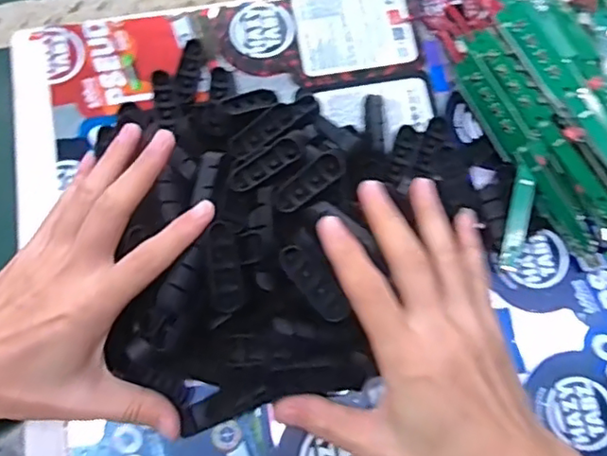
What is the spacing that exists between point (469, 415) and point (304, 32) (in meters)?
0.275

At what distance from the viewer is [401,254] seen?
324 mm

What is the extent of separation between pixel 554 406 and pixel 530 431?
0.062m

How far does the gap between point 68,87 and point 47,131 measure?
0.033 m

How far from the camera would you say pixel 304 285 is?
1.090 feet

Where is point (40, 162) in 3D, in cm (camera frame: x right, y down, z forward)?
(-17.4, -4.4, 40.4)

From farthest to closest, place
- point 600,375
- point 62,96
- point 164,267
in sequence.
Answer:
1. point 62,96
2. point 600,375
3. point 164,267

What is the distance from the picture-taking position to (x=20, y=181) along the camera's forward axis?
0.407 metres

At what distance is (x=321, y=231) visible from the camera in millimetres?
326

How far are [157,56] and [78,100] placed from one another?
61 millimetres

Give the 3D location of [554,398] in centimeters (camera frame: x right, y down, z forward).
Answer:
(15.0, 10.1, 36.2)

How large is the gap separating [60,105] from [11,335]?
164 mm

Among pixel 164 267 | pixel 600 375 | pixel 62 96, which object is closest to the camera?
pixel 164 267

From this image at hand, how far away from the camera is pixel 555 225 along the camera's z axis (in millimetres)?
390

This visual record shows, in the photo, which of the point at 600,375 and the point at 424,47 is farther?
the point at 424,47

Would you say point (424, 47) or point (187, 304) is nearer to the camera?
point (187, 304)

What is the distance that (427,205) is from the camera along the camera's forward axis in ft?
1.161

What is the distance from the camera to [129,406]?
342mm

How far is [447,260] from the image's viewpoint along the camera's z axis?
340mm

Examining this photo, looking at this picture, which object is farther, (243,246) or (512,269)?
(512,269)

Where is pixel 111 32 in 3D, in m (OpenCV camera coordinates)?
(-0.134, -0.136, 0.421)

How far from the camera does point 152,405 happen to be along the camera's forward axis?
34.4 cm

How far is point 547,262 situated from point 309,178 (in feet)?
0.537
